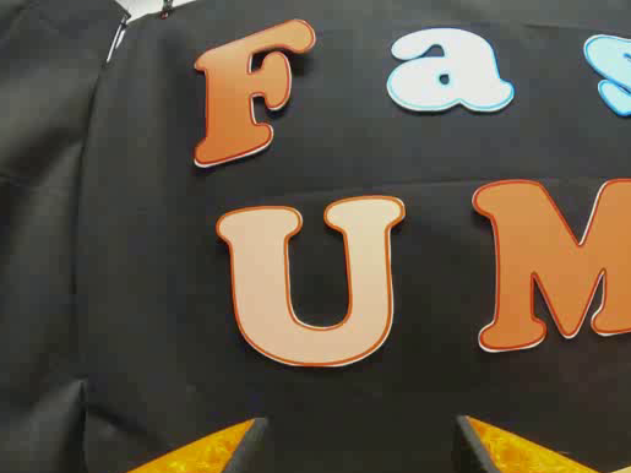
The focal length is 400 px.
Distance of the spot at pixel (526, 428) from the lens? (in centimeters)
55.3 cm.
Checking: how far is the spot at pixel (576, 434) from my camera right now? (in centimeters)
53.6 cm.
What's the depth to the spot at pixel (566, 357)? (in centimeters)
55.2 cm.
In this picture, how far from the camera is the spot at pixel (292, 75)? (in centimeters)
69.3 cm.
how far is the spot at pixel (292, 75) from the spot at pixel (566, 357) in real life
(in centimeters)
77.6 cm.
